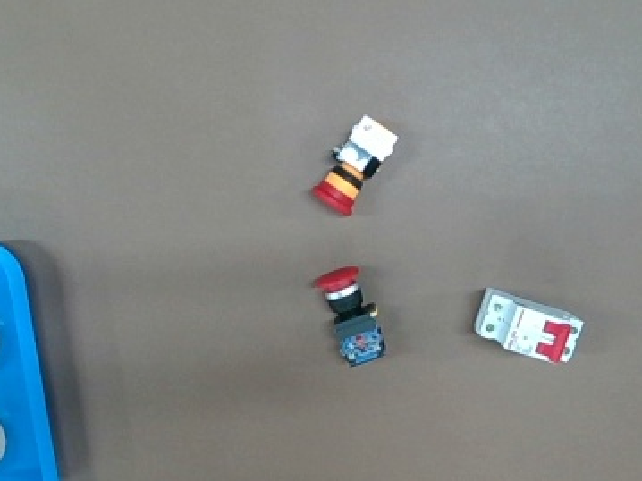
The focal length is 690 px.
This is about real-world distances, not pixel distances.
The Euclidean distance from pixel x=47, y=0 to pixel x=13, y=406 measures 35.5 cm.
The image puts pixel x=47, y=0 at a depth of 59.6 cm.
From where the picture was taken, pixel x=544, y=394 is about 58.9 cm away.
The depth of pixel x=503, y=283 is 58.3 cm.
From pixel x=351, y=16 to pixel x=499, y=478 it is 41.7 cm.
